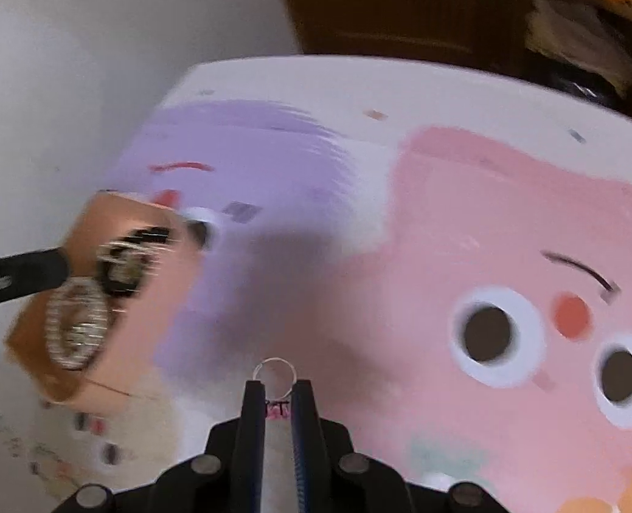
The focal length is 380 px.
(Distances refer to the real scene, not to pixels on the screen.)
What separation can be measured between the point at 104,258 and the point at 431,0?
134.2 cm

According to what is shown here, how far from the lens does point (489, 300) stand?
23.7cm

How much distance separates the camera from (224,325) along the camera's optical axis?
0.871 feet

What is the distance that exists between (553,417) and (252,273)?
24.3 cm

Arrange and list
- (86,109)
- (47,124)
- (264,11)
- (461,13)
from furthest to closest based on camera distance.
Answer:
(264,11), (461,13), (86,109), (47,124)

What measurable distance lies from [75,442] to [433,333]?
296 mm

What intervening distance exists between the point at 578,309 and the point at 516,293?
53 millimetres

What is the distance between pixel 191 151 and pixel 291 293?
0.712 feet

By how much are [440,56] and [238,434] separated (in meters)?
1.527

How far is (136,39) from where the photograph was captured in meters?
0.765

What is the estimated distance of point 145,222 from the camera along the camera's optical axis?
330 millimetres

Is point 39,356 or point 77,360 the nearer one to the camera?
point 77,360

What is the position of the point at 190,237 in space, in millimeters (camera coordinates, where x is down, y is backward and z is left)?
(-15, -278, 97)

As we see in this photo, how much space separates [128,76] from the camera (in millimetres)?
787

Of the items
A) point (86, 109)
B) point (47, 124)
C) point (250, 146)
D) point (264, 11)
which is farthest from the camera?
point (264, 11)

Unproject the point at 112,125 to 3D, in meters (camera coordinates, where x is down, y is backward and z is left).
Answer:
(-0.344, -0.793, 0.497)

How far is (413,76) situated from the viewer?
37.8 centimetres

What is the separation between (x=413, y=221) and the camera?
28.1 centimetres

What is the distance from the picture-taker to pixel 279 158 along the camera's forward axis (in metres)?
0.345

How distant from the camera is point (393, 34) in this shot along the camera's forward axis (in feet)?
4.126

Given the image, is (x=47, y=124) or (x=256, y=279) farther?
(x=47, y=124)

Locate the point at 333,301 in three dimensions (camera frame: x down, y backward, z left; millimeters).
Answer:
(32, -259, -12)

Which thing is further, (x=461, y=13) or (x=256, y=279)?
(x=461, y=13)
